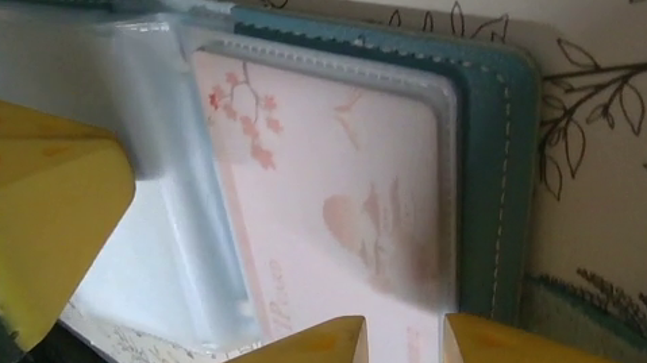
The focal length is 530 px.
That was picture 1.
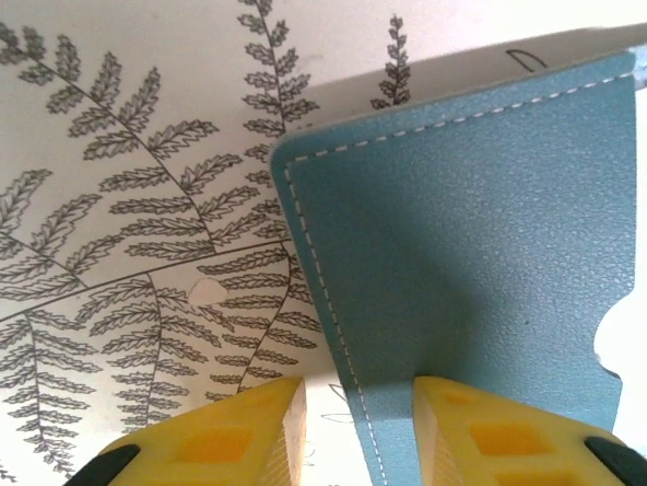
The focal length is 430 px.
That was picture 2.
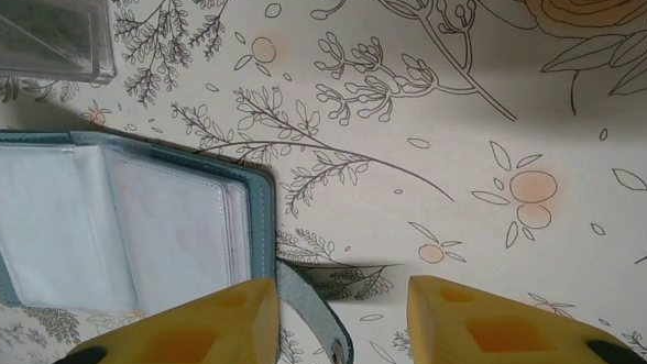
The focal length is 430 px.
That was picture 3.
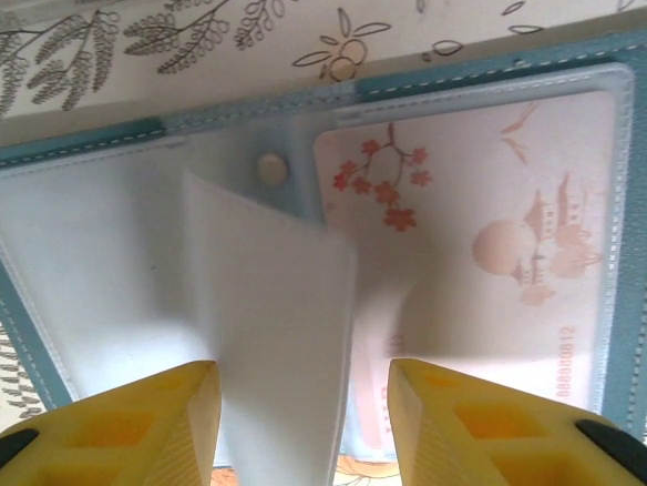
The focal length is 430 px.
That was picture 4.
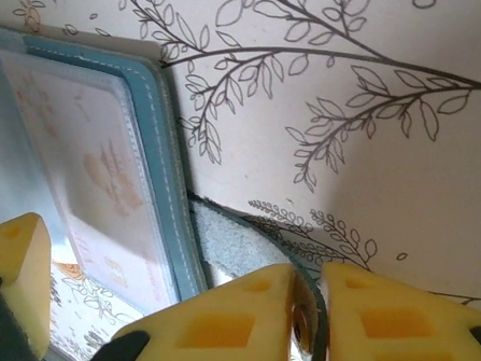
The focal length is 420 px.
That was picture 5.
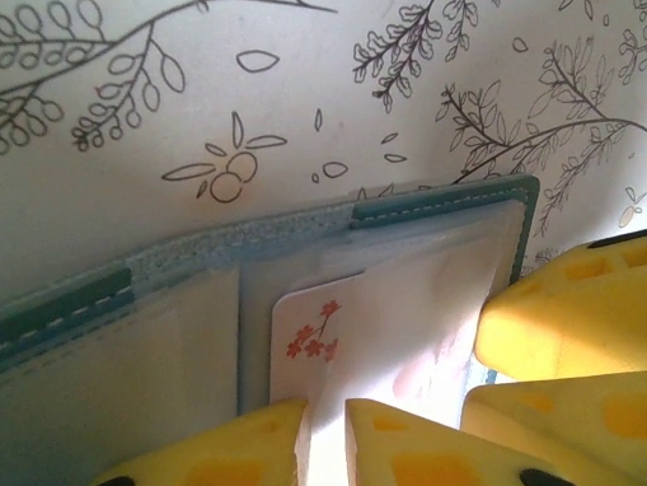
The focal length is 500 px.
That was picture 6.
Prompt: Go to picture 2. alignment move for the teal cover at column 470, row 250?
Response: Move the gripper 19 millimetres to the right and 37 millimetres up.

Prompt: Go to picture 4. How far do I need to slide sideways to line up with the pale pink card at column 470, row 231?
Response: 35 millimetres to the right.

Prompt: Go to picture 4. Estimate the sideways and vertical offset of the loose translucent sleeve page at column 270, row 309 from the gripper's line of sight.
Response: Approximately 8 millimetres to the left and 12 millimetres up.

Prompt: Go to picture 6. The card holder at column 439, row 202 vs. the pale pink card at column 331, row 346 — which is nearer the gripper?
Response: Should be the pale pink card.

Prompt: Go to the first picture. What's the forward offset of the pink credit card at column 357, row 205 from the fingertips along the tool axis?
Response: 11 millimetres along the approach axis.

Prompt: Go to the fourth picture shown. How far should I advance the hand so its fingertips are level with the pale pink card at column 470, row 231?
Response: Roughly 11 millimetres.

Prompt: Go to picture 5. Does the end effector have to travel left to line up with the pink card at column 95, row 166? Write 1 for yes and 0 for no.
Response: 1

